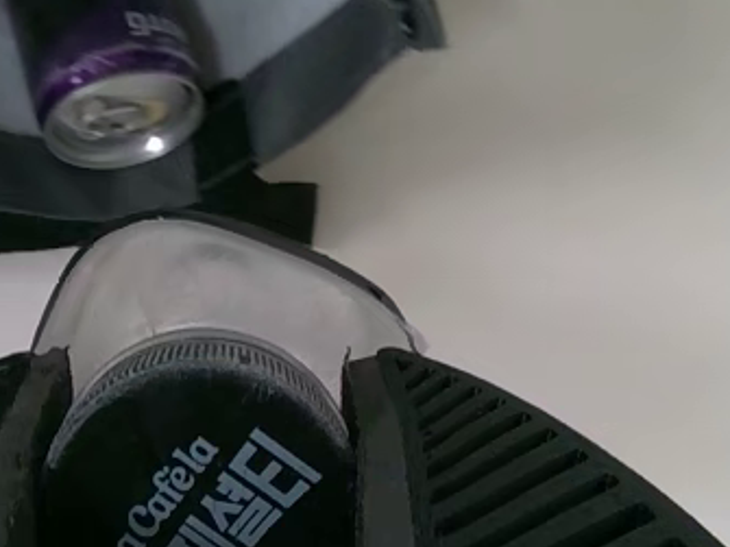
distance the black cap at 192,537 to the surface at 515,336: 254 mm.
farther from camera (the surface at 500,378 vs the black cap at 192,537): The surface at 500,378.
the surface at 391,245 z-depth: 342 mm.
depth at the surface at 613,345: 341 mm.
